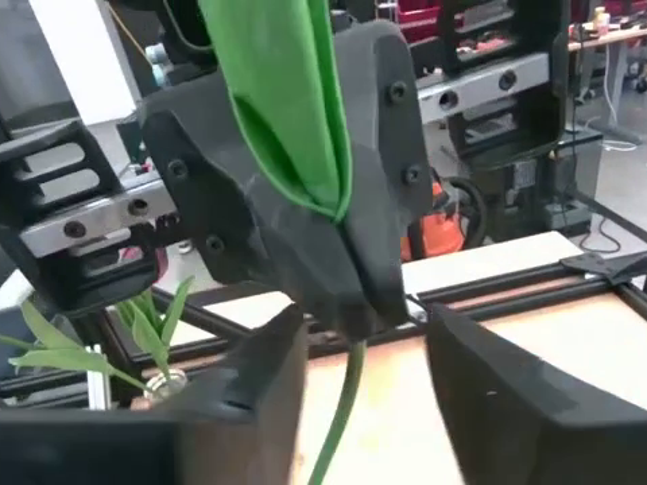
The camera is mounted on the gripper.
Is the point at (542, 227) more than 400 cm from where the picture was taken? no
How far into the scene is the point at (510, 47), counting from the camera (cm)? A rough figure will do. 14
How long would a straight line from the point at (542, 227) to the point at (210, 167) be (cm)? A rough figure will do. 240
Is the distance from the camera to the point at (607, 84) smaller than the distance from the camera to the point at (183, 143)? no
